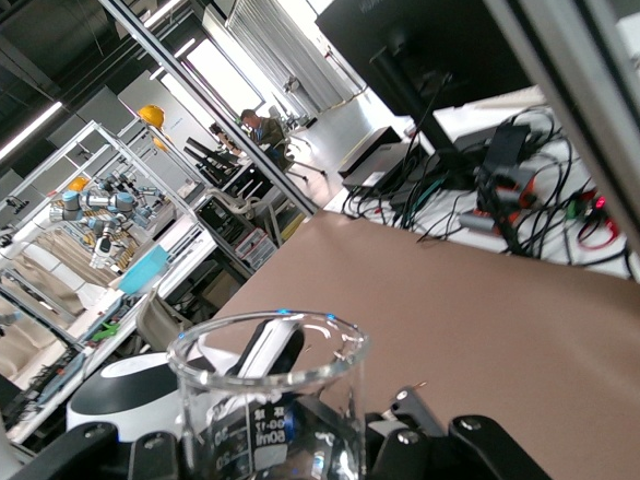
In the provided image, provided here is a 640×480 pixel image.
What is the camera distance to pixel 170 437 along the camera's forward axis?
109mm

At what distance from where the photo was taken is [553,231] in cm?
61.9

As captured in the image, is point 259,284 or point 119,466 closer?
point 119,466

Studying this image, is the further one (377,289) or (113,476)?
(377,289)

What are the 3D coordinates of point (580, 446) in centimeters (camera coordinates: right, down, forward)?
(24.4, 19.3, 39.1)

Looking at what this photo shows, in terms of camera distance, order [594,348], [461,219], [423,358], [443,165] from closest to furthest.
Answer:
[594,348] → [423,358] → [461,219] → [443,165]

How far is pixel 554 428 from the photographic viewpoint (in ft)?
1.373

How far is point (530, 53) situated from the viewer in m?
0.267

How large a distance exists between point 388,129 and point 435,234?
2.076ft

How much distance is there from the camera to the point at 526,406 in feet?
1.488

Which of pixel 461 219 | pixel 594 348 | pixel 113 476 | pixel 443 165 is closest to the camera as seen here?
pixel 113 476

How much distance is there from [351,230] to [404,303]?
0.419 meters

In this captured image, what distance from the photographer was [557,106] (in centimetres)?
28.4

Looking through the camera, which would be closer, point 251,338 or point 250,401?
point 250,401

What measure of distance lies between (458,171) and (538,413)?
1.798 feet

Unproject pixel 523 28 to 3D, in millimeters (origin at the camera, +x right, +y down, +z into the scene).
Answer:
(125, -129, 257)

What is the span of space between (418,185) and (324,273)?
0.312 meters

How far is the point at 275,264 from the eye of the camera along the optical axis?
1351 mm

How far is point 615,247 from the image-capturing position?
0.522 metres

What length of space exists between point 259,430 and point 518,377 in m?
0.471

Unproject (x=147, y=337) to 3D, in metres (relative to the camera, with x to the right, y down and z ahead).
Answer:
(-0.720, 0.407, 1.759)

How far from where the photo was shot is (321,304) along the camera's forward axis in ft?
3.110

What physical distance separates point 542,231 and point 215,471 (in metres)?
0.649
